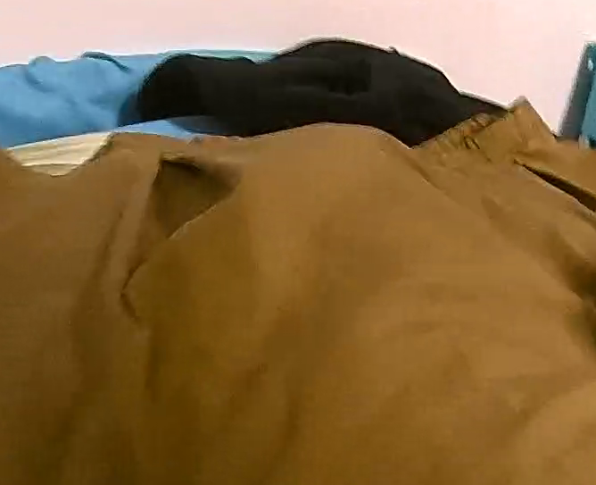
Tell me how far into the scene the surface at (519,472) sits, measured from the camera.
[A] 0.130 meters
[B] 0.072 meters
[A]
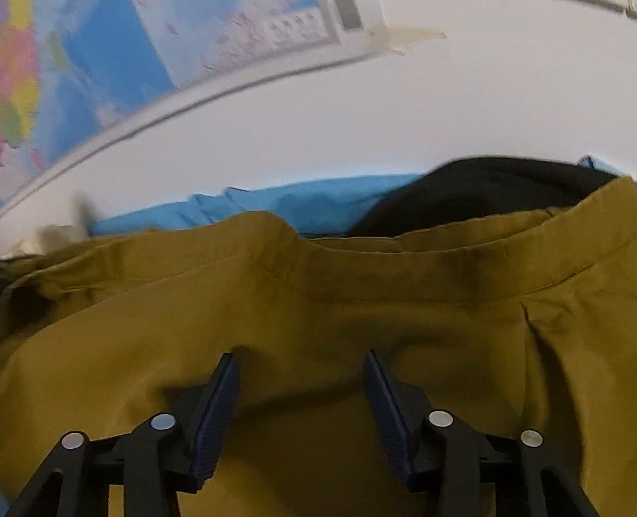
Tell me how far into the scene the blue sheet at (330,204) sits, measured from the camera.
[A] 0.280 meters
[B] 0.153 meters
[A]
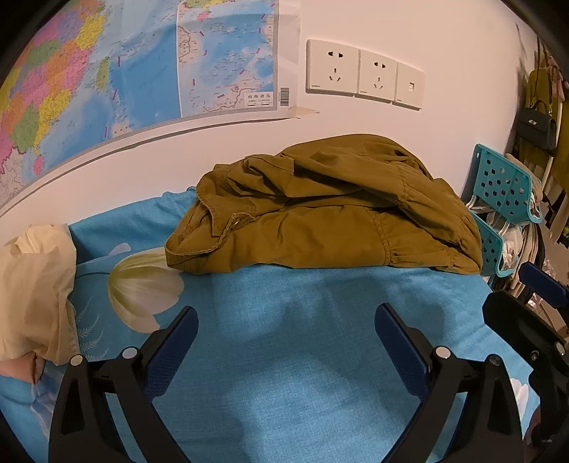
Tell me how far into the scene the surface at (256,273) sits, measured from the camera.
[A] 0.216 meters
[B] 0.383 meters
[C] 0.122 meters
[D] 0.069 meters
[A]
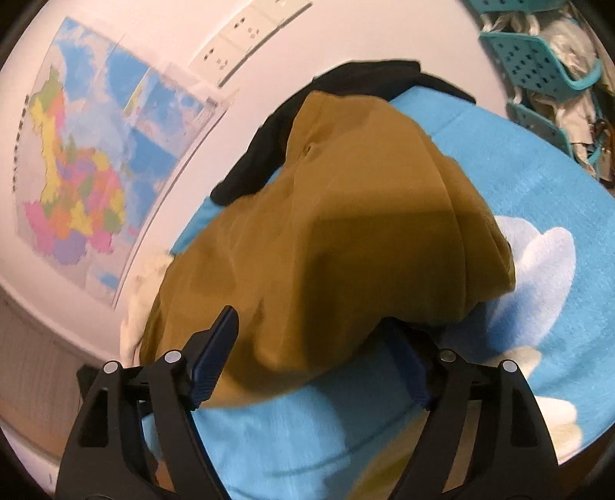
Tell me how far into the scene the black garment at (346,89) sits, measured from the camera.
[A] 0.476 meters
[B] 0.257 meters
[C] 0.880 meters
[B]
